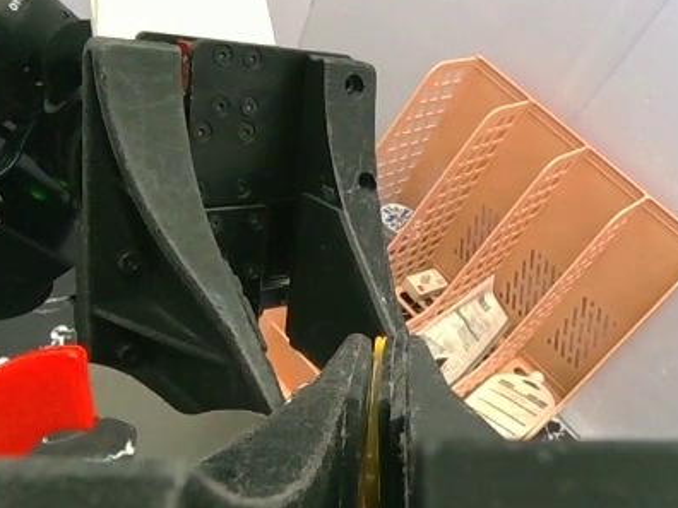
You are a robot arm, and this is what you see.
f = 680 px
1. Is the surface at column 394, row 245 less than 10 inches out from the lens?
nope
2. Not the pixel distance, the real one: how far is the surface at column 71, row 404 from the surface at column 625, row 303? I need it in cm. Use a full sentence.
Taking depth into account, the surface at column 71, row 404 and the surface at column 625, row 303 are 64.3 centimeters apart.
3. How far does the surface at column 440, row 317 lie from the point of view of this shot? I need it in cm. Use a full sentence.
From the viewpoint of this photo, the surface at column 440, row 317 is 73.5 centimeters away.
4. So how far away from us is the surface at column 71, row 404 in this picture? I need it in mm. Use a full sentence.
The surface at column 71, row 404 sits 159 millimeters from the camera.
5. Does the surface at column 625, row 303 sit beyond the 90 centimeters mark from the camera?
nope
